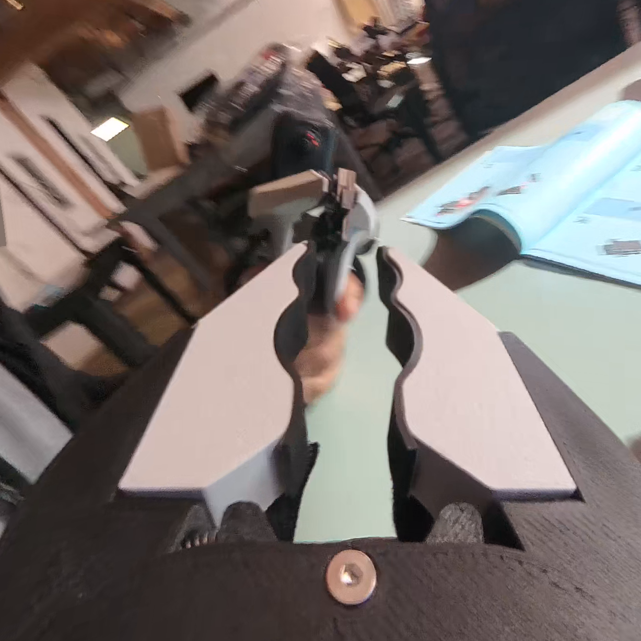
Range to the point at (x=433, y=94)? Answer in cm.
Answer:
466 cm
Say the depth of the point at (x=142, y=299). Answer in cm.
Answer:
480 cm
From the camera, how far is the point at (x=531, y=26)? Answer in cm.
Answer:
104 cm
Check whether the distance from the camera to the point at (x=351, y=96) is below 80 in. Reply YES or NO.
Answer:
NO
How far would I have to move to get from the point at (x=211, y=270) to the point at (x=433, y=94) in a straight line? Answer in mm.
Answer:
3610 mm
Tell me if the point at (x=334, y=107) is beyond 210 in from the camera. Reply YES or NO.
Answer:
NO
